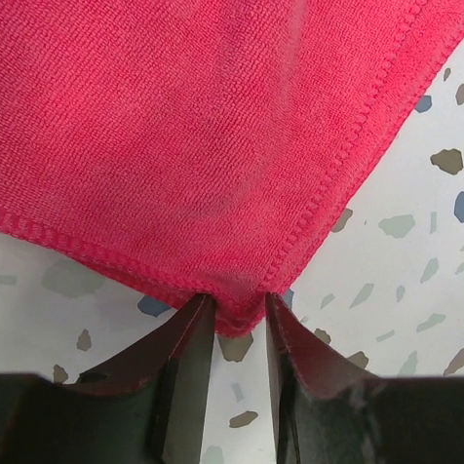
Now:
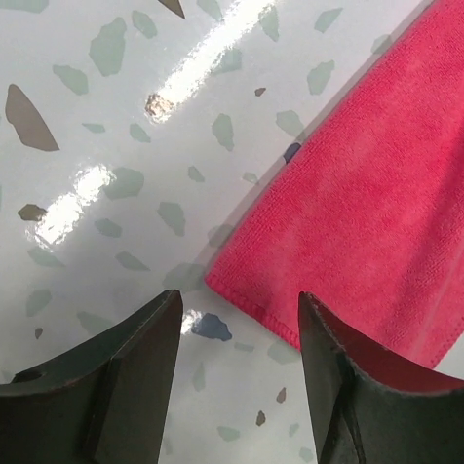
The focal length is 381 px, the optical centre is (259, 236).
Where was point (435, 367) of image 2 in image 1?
[310, 282]
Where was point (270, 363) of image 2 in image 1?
[49, 297]
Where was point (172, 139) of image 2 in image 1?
out of view
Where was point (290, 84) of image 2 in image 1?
out of view
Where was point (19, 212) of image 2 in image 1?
out of view
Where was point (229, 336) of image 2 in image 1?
out of view
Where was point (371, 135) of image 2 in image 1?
out of view
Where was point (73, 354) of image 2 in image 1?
on the gripper
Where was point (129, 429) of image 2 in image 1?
on the gripper
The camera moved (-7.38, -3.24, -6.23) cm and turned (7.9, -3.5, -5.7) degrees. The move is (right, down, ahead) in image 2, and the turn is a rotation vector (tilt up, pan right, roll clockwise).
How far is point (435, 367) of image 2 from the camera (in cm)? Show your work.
Match in image 1: (310, 282)
Lens distortion: small
Corrected for the turn = (310, 282) rotated by (-7.9, 3.5, 5.7) degrees = (328, 344)
Shift in x = 328 - 435 = -107 px
Pixels from centre = 328 - 259 = 69 px
Depth = (focal length * move right - pixels from centre * move ahead) / shift = (381 * (-7.38) - 69 * (-6.23)) / (-107) = (-2811.78 - (-429.87)) / (-107) = -2381.91 / (-107) = 22.3 cm
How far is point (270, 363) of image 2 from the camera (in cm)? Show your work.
Match in image 1: (49, 297)
Lens distortion: small
Corrected for the turn = (49, 297) rotated by (-7.9, 3.5, 5.7) degrees = (66, 329)
Shift in x = 66 - 270 = -204 px
Pixels from centre = 66 - 259 = -193 px
Depth = (focal length * move right - pixels from centre * move ahead) / shift = (381 * (-7.38) - (-193) * (-6.23)) / (-204) = (-2811.78 - 1202.39) / (-204) = -4014.17 / (-204) = 19.7 cm
